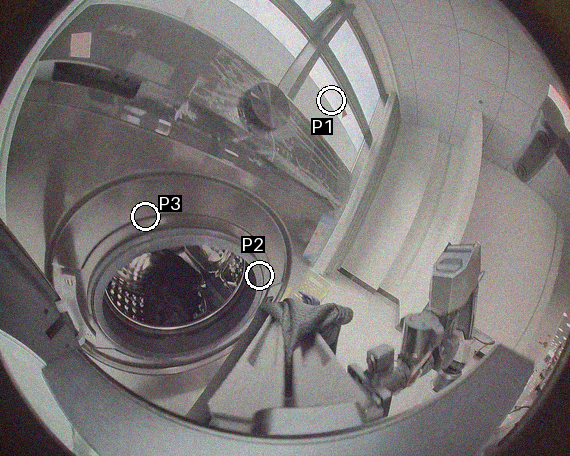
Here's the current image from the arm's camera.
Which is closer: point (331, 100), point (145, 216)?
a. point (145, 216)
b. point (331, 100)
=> a.
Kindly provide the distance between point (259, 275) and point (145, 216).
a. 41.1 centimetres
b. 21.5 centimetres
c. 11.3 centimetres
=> b.
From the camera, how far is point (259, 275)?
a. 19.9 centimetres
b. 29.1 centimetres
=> b.
